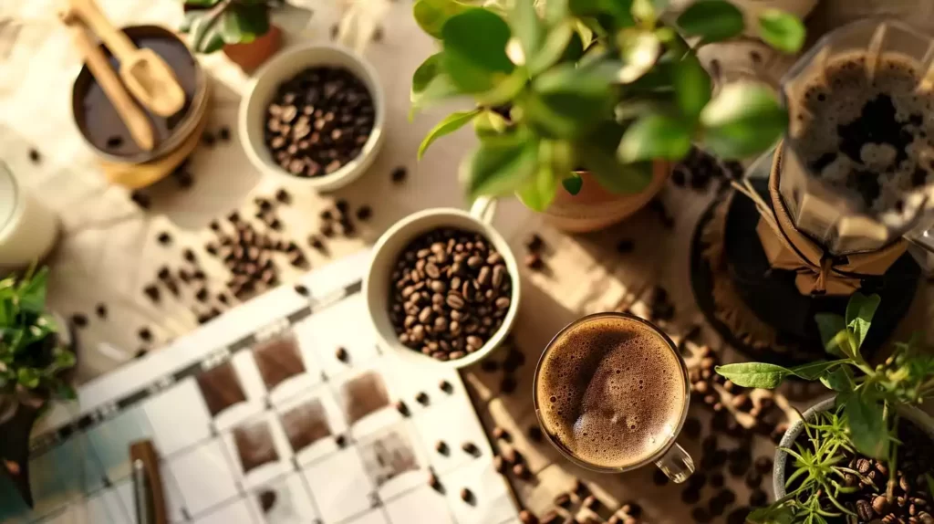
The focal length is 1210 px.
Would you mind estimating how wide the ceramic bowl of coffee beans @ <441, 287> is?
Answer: My estimate is 9.3cm.
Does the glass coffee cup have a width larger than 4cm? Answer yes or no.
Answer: Yes
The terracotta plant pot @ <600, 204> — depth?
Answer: That's 66.4cm.
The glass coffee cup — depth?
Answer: The glass coffee cup sits about 68.6cm away.
